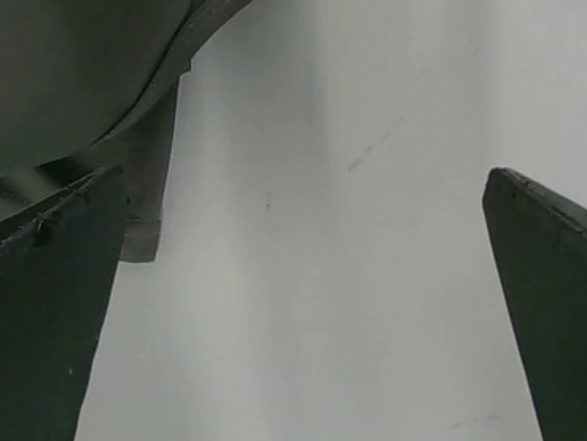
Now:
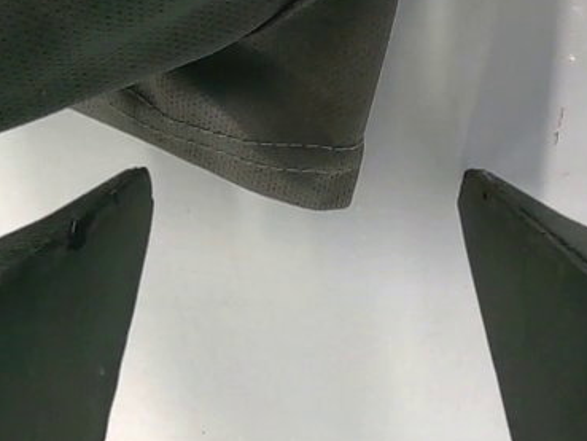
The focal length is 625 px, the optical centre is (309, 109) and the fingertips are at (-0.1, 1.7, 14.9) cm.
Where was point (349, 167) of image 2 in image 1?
[154, 233]
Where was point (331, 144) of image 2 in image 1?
[141, 218]
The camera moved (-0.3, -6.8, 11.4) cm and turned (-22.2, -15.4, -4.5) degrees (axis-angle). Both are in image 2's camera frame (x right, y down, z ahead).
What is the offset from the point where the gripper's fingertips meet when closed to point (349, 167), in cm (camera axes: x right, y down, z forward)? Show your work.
Same point in image 1: (154, 233)
Lens distortion: small
With the camera's turn undone = (154, 233) rotated by (22.2, 15.4, 4.5) degrees = (327, -19)
Disparity in y = -19 - 167 = -186 px
Pixels from centre = -19 - 109 = -128 px
Depth = (focal length × move down - pixels from centre × move ahead) / disparity = (625 × (-6.8) - (-128) × 11.4) / (-186) = (-4250 - (-1459.2)) / (-186) = -2790.8 / (-186) = 15.0 cm
Right of the camera = (x - centre x) × depth / focal length = (349 - 309) × 15.0 / 625 = 1.0 cm
Down from the camera = (y - centre y) × depth / focal length = (167 - 109) × 15.0 / 625 = 1.4 cm
Offset = (right, down, depth) - fingertips = (1.0, 1.4, 15.0) - (-0.1, 1.7, 14.9) = (1.1, -0.3, 0.1) cm
Is that point where the fingertips would close? yes
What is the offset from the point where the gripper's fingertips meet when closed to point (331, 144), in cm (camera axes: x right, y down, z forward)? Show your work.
Same point in image 1: (141, 218)
Lens distortion: small
With the camera's turn undone = (141, 218) rotated by (22.2, 15.4, 4.5) degrees = (316, -35)
Disparity in y = -35 - 144 = -179 px
Pixels from centre = -35 - 109 = -144 px
Depth = (focal length × move down - pixels from centre × move ahead) / disparity = (625 × (-6.8) - (-144) × 11.4) / (-179) = (-4250 - (-1641.6)) / (-179) = -2608.4 / (-179) = 14.6 cm
Right of the camera = (x - centre x) × depth / focal length = (331 - 309) × 14.6 / 625 = 0.5 cm
Down from the camera = (y - centre y) × depth / focal length = (144 - 109) × 14.6 / 625 = 0.8 cm
Offset = (right, down, depth) - fingertips = (0.5, 0.8, 14.6) - (-0.1, 1.7, 14.9) = (0.6, -0.9, -0.3) cm
Is that point where the fingertips would close? yes
